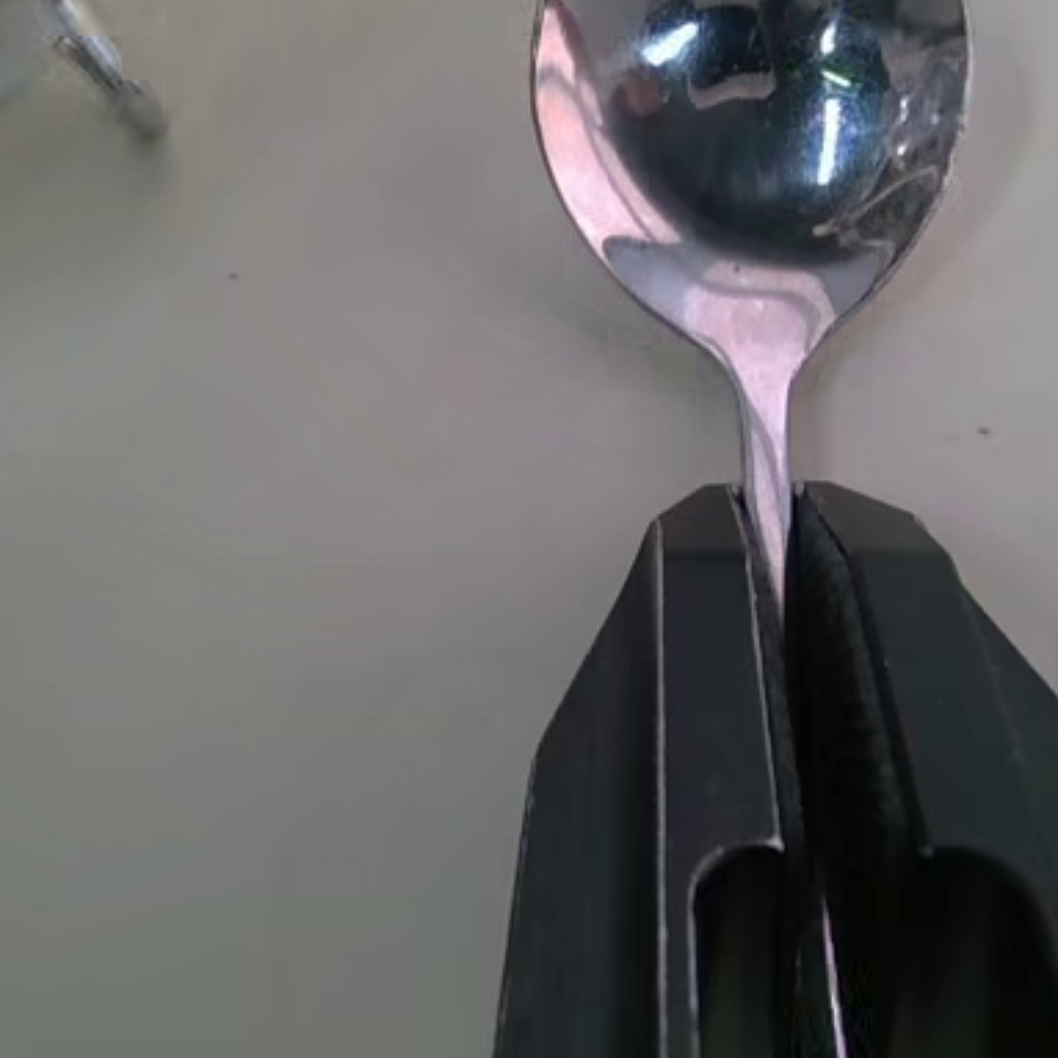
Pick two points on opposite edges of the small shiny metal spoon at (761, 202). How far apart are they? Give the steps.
Actual size ~ 3.7 cm
Edges: (538, 116), (901, 257)
Size in the image = sqrt((901 - 538)**2 + (257 - 116)**2) = 389 px
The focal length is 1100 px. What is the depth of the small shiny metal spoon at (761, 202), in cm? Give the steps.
Depth = focal length * actual size / size in the image = 1100 * 3.7 / 389 = 10.5 cm
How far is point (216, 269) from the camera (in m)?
0.120
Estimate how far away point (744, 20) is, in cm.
10.6
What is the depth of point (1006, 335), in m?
0.109
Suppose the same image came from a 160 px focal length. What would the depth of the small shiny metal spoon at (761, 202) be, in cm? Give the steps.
Depth = focal length * actual size / size in the image = 160 * 3.7 / 389 = 1.5 cm
